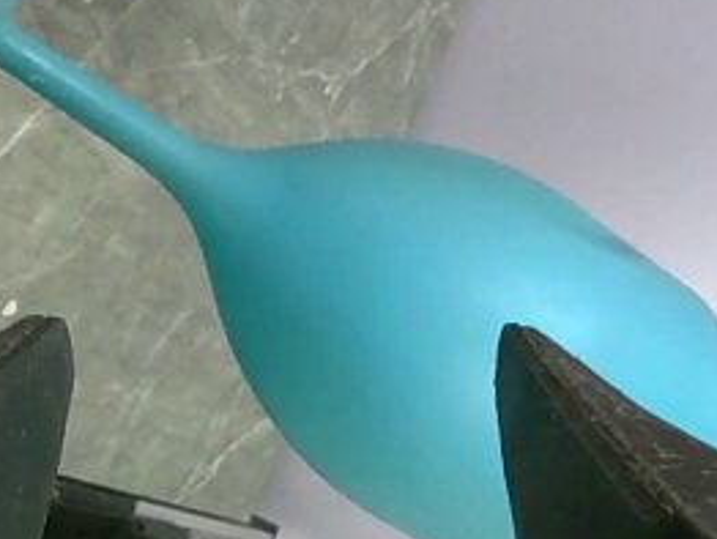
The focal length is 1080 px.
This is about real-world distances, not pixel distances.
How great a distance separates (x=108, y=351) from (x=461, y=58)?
1.827 feet

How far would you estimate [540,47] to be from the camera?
1038 mm

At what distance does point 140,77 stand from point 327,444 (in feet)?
1.33

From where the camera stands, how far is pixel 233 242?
0.20 meters

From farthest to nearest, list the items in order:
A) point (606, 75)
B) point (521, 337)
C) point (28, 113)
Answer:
point (606, 75), point (28, 113), point (521, 337)

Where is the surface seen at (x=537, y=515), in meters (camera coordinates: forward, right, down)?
(0.128, 0.021, 0.029)

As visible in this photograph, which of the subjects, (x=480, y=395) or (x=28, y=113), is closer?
(x=480, y=395)

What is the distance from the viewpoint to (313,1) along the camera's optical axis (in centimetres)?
72.7

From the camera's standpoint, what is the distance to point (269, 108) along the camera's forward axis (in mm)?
716

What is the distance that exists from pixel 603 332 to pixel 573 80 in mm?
852

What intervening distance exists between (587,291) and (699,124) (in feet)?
2.72

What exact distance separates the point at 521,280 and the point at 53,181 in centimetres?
38.4

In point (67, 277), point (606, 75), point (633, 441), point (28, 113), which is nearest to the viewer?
point (633, 441)

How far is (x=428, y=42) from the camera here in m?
0.95

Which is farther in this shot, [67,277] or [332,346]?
[67,277]

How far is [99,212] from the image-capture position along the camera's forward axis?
0.57 meters

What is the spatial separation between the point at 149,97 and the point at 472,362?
0.43 metres

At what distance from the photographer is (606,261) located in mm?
211

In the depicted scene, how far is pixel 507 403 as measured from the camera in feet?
0.47

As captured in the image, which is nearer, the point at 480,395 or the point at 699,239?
the point at 480,395

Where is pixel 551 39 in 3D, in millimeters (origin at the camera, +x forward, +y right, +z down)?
(1036, 187, -224)

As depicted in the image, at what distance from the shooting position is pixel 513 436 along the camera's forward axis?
14.0 centimetres

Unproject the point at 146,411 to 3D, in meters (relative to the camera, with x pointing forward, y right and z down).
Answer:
(0.691, -0.136, 0.091)
